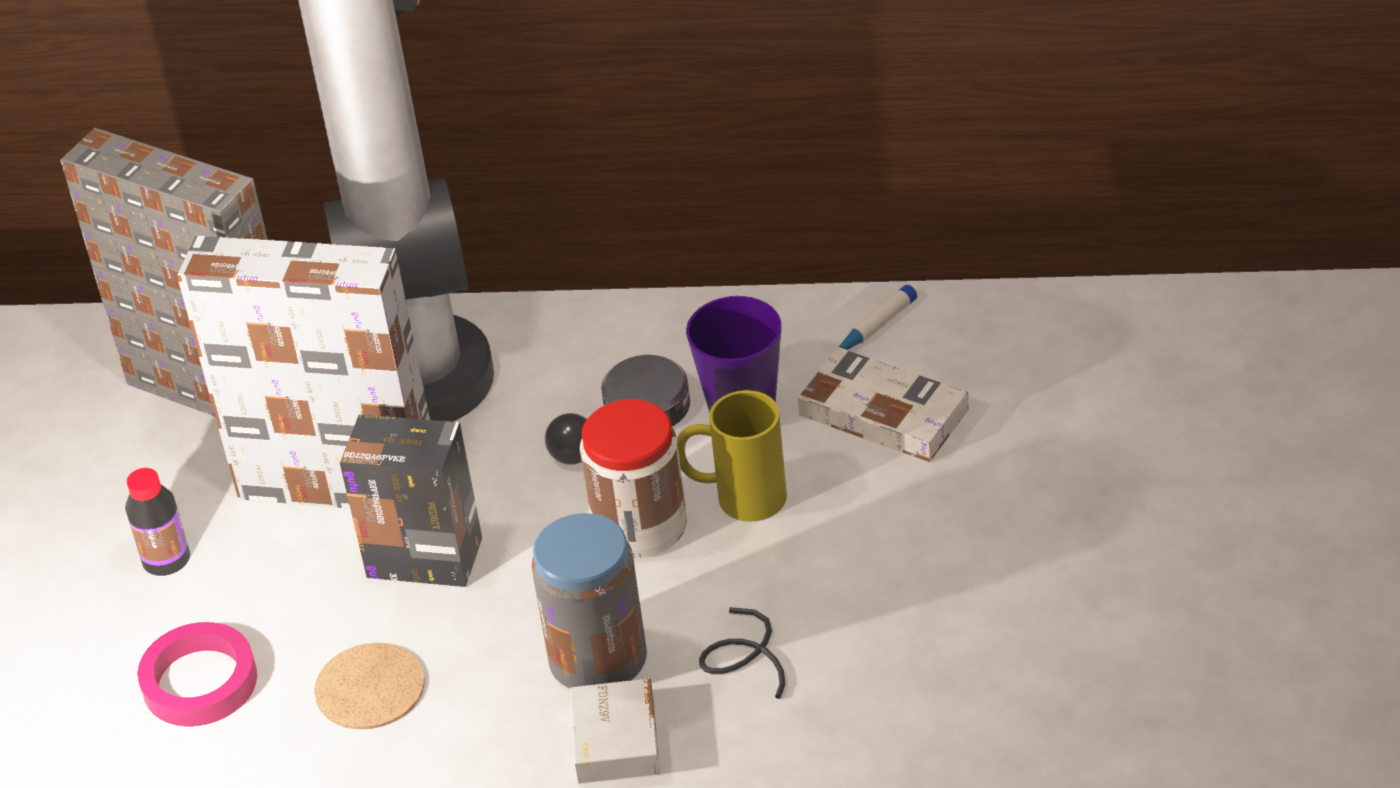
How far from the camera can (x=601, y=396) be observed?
3035mm

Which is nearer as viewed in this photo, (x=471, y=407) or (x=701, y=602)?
(x=701, y=602)

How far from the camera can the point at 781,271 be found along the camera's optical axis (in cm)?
346.3

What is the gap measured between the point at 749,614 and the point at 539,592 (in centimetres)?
22.1

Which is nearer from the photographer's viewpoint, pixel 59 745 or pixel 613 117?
pixel 59 745

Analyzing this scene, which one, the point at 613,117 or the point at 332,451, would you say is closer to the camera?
the point at 332,451

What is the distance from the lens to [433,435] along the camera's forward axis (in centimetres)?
279.1

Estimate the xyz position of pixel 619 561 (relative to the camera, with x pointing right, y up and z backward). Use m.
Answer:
(-0.070, -0.145, -2.666)

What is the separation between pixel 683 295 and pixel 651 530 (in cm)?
36.9

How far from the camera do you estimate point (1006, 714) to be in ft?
8.86

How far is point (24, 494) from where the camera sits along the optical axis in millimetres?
3004

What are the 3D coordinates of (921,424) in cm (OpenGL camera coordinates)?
(21.1, -2.9, -293.2)

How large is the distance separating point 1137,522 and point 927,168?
635 millimetres

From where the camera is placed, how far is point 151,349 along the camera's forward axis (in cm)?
303.9

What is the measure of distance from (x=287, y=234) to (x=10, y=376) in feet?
1.45

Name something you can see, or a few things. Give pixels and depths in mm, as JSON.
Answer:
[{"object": "marker", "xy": [880, 317], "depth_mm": 3059}]

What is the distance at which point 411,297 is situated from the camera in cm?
293.3

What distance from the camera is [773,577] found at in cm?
284.1
